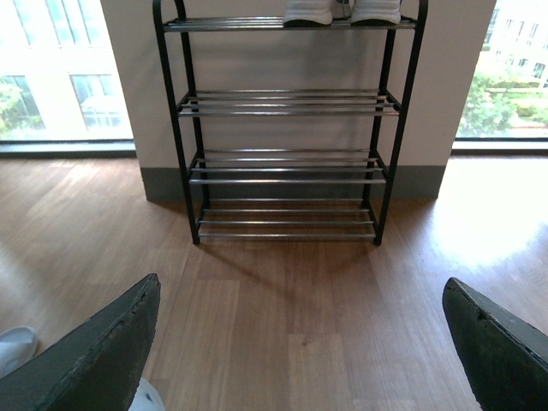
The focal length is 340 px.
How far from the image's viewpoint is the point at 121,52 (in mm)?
875

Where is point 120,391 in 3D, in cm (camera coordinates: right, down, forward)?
(-3.6, 4.2, 7.8)

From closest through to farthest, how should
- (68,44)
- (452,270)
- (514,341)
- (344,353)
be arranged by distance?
(514,341) → (344,353) → (452,270) → (68,44)

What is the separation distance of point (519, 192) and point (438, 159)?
37.8cm

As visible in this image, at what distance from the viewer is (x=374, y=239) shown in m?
0.937

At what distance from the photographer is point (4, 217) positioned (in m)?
1.038

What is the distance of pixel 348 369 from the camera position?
2.061ft

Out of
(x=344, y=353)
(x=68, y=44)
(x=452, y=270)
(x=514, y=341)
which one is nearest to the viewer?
(x=514, y=341)

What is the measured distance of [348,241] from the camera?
0.938 meters

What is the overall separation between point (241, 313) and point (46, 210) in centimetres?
77.0

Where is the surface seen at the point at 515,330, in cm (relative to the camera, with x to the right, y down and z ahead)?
(5.4, 2.7, 7.5)

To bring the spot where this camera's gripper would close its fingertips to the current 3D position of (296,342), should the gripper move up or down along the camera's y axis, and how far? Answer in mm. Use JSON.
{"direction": "down", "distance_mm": 242}

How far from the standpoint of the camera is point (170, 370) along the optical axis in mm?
631

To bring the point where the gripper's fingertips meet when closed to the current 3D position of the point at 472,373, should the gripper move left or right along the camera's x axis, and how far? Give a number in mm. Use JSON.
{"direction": "right", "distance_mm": 43}

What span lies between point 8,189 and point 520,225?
1686mm

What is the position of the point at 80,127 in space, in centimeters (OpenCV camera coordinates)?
(-80.7, -34.5, 141.2)

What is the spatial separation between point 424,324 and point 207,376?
0.447 meters

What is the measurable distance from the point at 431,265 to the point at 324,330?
348 millimetres

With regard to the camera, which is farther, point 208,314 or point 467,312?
point 208,314

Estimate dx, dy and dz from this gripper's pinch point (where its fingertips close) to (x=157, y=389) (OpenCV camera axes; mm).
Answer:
(-216, 297, 502)

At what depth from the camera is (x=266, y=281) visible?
0.814 meters

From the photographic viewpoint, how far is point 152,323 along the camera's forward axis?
9.2 cm

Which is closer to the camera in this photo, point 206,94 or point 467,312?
point 467,312

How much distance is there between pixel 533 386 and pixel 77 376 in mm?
90

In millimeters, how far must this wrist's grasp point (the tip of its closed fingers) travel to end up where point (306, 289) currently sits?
711

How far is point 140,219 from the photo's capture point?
1.030m

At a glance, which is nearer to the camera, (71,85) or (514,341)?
(514,341)
